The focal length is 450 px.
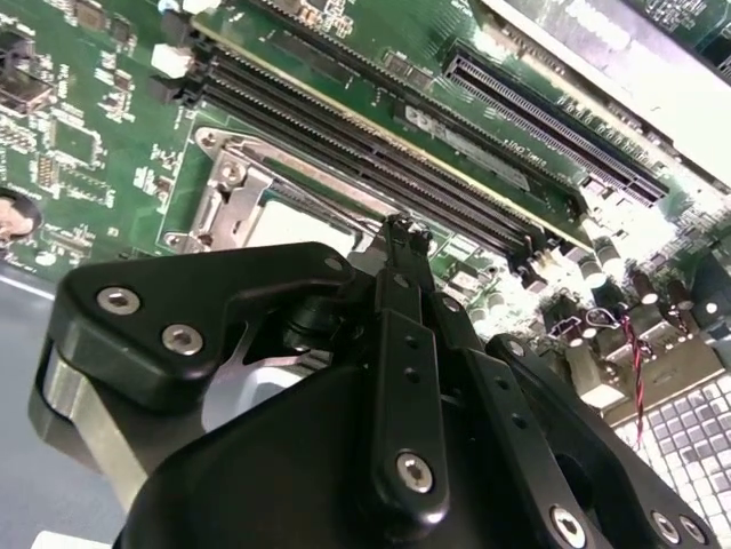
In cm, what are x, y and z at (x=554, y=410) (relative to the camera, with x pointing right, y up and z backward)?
(4.3, -3.2, -10.2)

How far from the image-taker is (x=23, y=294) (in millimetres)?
217

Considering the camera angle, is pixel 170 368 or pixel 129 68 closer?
pixel 170 368

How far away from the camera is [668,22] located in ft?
0.42

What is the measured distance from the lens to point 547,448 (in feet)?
0.26

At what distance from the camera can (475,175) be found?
13.4cm

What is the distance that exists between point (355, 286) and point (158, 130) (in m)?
0.10

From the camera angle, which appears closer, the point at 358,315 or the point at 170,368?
the point at 170,368

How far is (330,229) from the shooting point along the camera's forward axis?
17.8 centimetres

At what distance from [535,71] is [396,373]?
4.33 inches

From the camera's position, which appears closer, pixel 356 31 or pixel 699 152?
pixel 699 152

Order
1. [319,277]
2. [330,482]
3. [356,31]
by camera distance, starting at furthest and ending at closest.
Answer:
[356,31], [319,277], [330,482]

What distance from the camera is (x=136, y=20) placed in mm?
139

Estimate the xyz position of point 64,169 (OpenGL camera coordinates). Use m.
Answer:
(-0.119, 0.040, -0.179)

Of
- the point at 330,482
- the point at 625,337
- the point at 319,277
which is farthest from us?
the point at 625,337

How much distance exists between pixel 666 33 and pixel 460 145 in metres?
0.07

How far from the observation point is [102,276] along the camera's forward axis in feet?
0.25

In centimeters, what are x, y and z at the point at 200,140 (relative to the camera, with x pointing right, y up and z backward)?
(-5.9, 4.7, -16.4)

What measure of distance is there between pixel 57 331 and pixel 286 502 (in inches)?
1.77

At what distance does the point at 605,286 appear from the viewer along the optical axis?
19.4 cm

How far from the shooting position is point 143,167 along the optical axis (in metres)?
0.17

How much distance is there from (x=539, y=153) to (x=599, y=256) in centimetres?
5.5

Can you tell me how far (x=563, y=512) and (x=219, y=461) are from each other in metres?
0.05
